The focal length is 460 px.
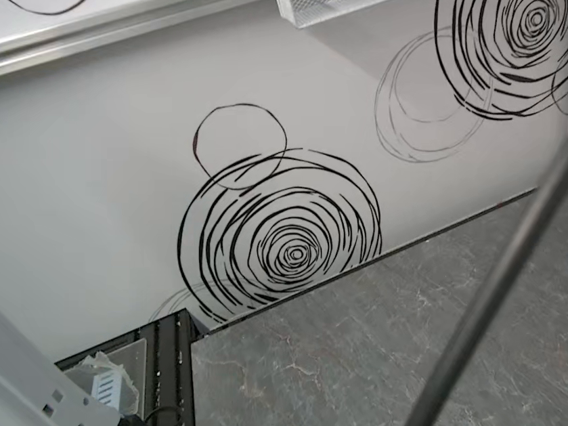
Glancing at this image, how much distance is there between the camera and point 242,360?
0.621 m

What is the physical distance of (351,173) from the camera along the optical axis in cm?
69.6

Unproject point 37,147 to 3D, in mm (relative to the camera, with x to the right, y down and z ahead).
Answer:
(-278, -72, 602)

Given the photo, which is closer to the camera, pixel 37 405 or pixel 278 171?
pixel 37 405

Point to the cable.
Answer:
[548, 206]

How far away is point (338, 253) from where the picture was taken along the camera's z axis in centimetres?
75.3

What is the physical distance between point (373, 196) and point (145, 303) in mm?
373

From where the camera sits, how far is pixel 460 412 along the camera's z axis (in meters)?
0.456

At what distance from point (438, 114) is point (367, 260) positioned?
25.8 cm

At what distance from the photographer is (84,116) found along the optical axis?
23.47 inches

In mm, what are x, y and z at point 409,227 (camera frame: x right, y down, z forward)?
(220, 25, 760)

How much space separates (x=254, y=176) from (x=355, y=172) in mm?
154

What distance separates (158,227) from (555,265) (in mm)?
551

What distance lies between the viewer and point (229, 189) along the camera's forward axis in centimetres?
67.0

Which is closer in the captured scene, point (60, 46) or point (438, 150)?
point (60, 46)

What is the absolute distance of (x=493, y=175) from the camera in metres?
0.747

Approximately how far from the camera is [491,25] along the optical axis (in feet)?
2.084

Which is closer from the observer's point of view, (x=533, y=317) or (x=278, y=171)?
(x=533, y=317)
